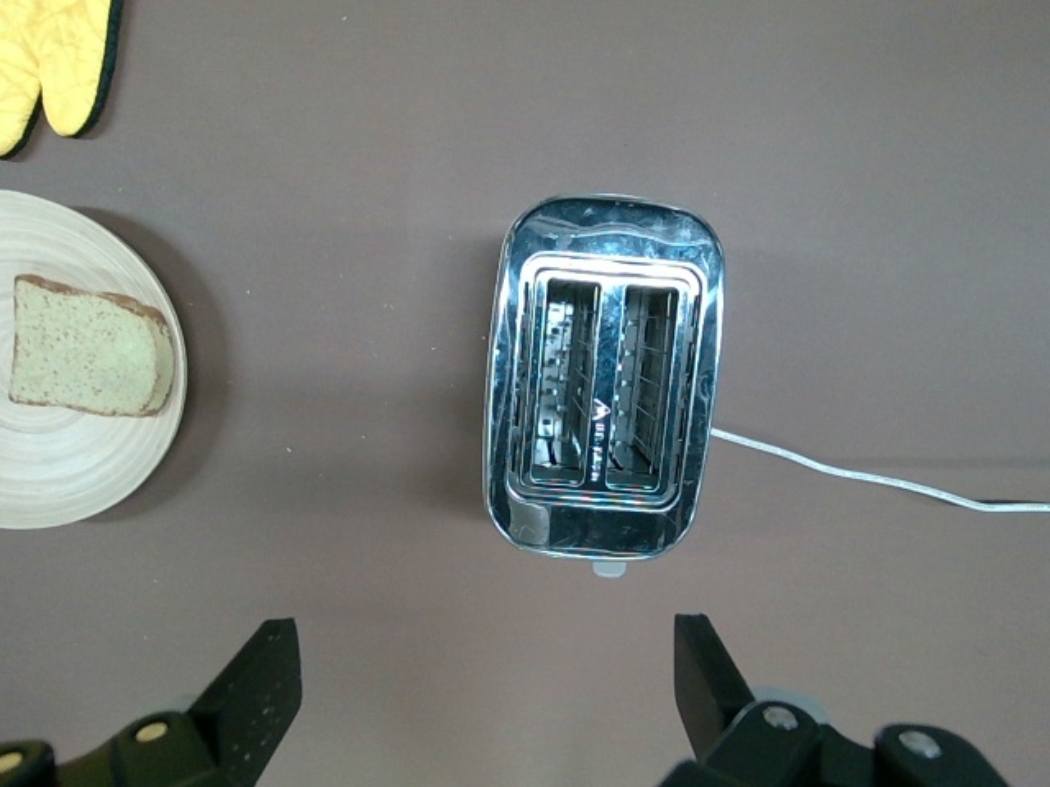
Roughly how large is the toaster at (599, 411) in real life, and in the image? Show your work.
True size ≈ 24.5 cm
Endpoints: (587, 557), (617, 196)
Size in the image = √((617 − 587)² + (557 − 196)²) = 362 px
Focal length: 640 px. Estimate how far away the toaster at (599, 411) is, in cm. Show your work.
Distance = focal length × true size / size in the image = 640 × 24.5 / 362 = 43.3 cm
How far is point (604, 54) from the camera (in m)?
0.569
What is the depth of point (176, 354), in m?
0.572
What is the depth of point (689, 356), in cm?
43.3
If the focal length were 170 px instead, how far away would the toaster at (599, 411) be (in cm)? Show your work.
Distance = focal length × true size / size in the image = 170 × 24.5 / 362 = 11.5 cm
